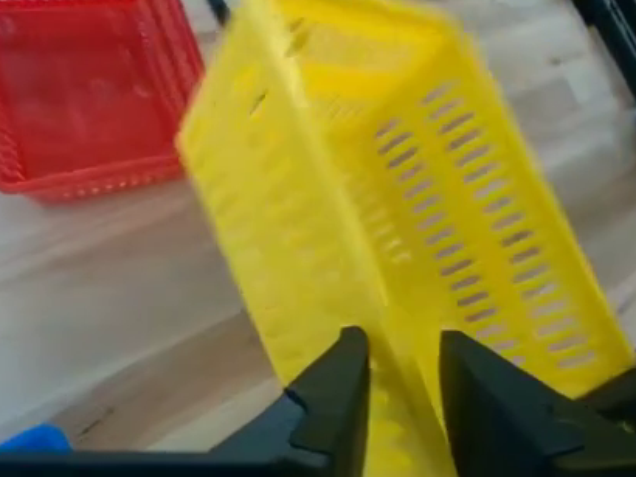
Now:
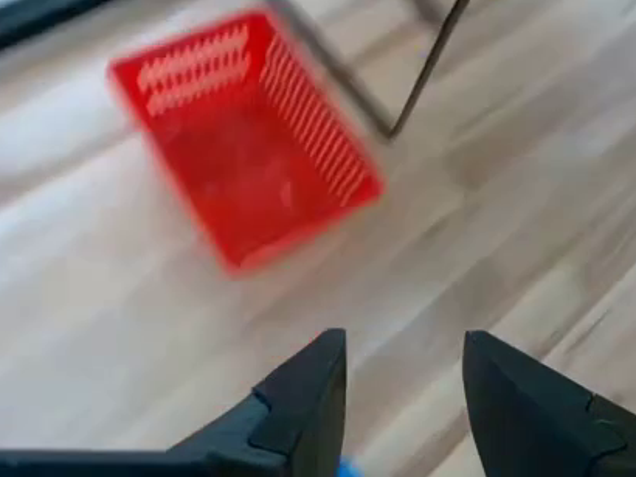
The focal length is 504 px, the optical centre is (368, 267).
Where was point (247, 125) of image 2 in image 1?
[105, 48]
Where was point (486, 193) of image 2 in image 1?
hidden
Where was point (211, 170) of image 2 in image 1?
[43, 83]
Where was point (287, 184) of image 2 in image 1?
[135, 124]
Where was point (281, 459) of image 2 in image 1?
on the gripper
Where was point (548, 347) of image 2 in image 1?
hidden
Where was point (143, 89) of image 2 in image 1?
out of view
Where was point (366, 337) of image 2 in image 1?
[184, 319]
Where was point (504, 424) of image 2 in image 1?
on the gripper
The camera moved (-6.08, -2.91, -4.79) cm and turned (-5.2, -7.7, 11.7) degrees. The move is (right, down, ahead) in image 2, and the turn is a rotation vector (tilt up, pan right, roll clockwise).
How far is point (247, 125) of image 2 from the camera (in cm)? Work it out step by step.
Match in image 1: (105, 48)
Lens distortion: small
Without the rotation = (105, 48) rotated by (5.2, 7.7, -11.7) degrees = (136, 59)
Shift in x = 136 - 247 = -111 px
Pixels from centre = 136 - 368 = -232 px
Depth = (focal length * move right - pixels from centre * move ahead) / shift = (504 * (-6.08) - (-232) * (-4.79)) / (-111) = (-3064.32 - 1111.28) / (-111) = -4175.6 / (-111) = 37.6 cm
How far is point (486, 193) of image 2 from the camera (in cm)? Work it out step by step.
Match in image 1: hidden, so can't triangulate
Depth by eye: about 40.7 cm
